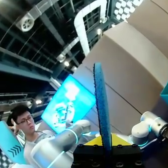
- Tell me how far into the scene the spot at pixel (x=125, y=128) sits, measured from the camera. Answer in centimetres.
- 186.8 centimetres
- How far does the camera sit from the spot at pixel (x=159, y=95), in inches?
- 60.4 inches
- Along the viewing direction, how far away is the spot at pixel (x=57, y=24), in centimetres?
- 504.5 centimetres
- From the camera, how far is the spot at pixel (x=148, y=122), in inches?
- 19.0 inches
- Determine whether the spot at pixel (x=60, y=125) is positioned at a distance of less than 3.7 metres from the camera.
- yes
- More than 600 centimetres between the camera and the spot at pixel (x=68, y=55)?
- yes
